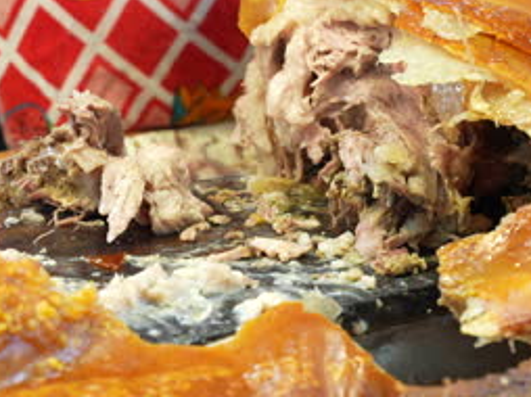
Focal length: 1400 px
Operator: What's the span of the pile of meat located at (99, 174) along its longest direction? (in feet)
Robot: 0.6
